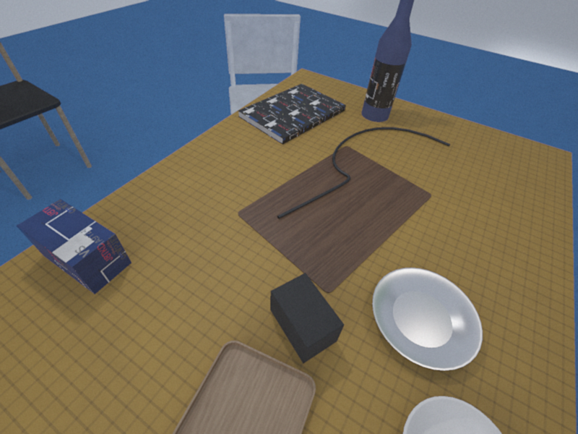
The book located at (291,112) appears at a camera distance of 82.4 cm.
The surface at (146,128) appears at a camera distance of 241.0 cm.
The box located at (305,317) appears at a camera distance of 40.3 cm.
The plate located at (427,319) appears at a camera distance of 46.8 cm.
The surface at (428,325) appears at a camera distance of 46.2 cm.
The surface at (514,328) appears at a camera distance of 47.1 cm.
